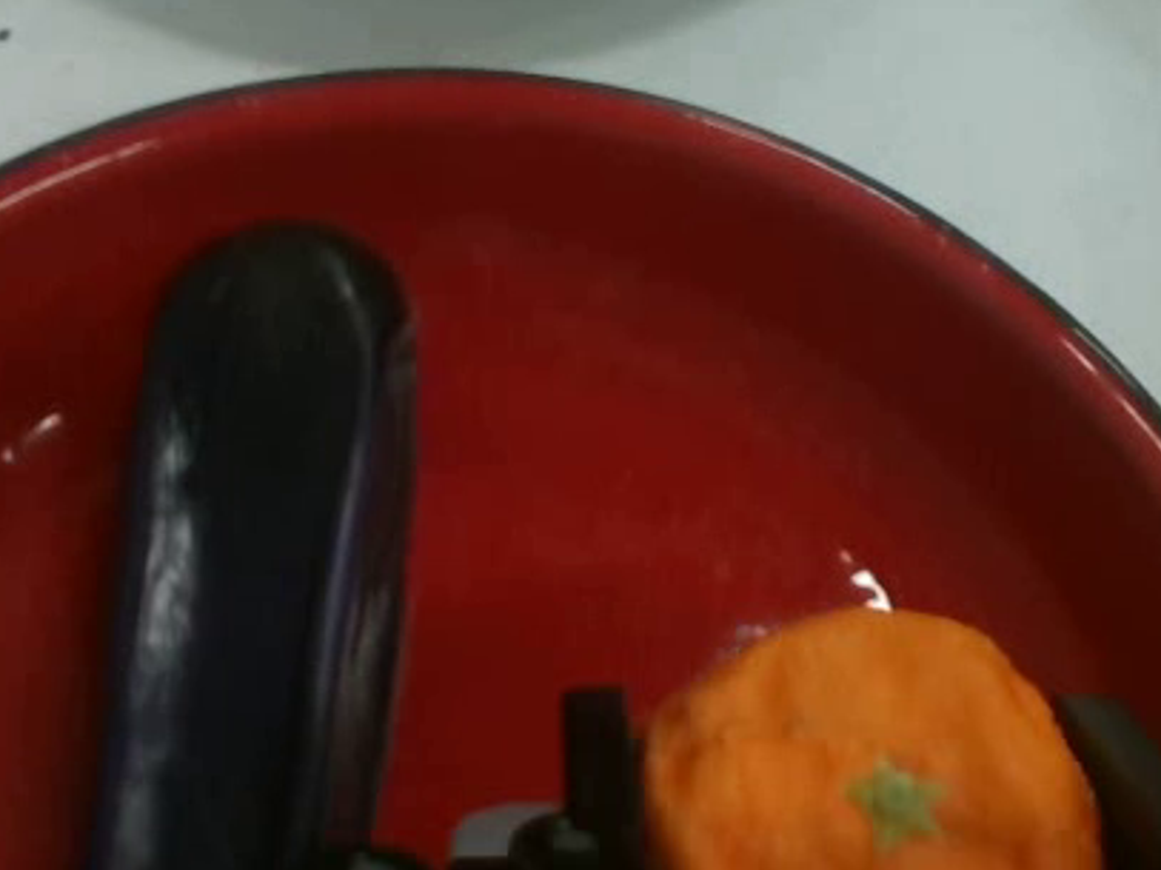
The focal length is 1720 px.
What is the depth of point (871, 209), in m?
0.26
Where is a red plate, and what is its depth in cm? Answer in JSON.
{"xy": [734, 392], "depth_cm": 28.2}
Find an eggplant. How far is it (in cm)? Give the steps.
Position in the image: (272, 472)
Endpoints: (112, 678), (392, 715)
Span in the image = √((392 - 112)² + (715 - 678)²) = 282 px
True span ≈ 4.1 cm
Distance from the camera = focal length · true span / span in the image = 1720 · 4.1 / 282 = 25.0 cm
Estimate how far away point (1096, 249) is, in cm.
30.4
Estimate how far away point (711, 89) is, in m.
0.32
